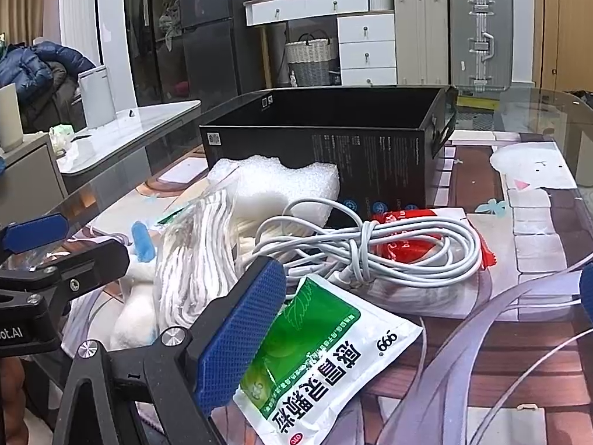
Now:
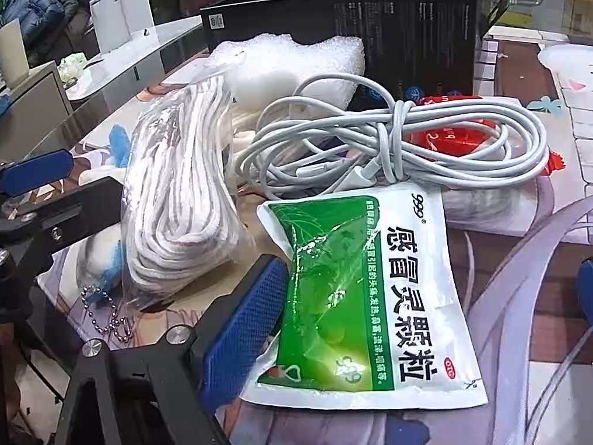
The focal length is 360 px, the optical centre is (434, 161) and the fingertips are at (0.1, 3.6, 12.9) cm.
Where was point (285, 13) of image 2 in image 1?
[272, 137]
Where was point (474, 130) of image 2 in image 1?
[424, 241]
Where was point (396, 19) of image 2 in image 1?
[362, 149]
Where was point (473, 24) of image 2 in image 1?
[423, 152]
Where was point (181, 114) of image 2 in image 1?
[194, 221]
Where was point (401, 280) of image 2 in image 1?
[368, 354]
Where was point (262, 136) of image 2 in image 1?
[261, 248]
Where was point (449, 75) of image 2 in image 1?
[406, 193]
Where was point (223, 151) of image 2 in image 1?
[231, 250]
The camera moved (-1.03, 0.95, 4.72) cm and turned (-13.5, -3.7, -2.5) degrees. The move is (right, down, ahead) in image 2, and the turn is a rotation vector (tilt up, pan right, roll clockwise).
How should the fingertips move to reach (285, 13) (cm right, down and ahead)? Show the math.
In image 1: (272, 137)
Lens distortion: too large to triangulate
Depth ≈ 17.1 cm
Right of the camera ≈ -8.1 cm
Down from the camera ≈ -8.0 cm
From the fingertips = (right, down, depth) − fingertips = (-8.1, -8.0, 17.1) − (0.1, 3.6, 12.9) = (-8.2, -11.6, 4.2) cm
Between the fingers? no
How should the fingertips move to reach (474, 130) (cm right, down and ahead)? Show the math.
In image 1: (424, 241)
Lens distortion: small
Corrected for the turn = (424, 241) rotated by (13.5, 3.7, 2.5) degrees = (446, 155)
Shift in x = 446 − 474 = -28 px
Pixels from centre = 446 − 434 = 12 px
Depth = (focal length × move right − pixels from centre × move ahead) / shift = (360 × (-1.03) − 12 × 4.72) / (-28) = (-370.8 − 56.64) / (-28) = -427.44 / (-28) = 15.3 cm
Right of the camera = (x − centre x) × depth / focal length = (474 − 434) × 15.3 / 360 = 1.7 cm
Down from the camera = (y − centre y) × depth / focal length = (130 − 161) × 15.3 / 360 = -1.3 cm
From the fingertips = (right, down, depth) − fingertips = (1.7, -1.3, 15.3) − (0.1, 3.6, 12.9) = (1.6, -4.9, 2.4) cm
Between the fingers? no
